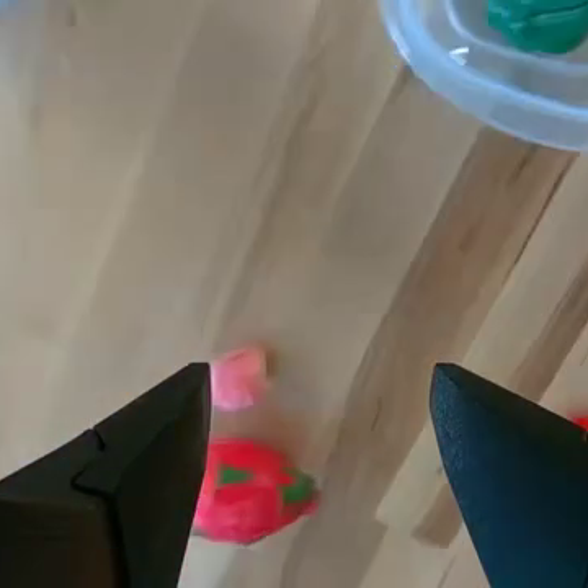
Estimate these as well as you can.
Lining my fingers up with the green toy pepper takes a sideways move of 9.0 centimetres right.
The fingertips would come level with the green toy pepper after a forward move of 12.9 centimetres.
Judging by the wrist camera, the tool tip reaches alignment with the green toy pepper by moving up.
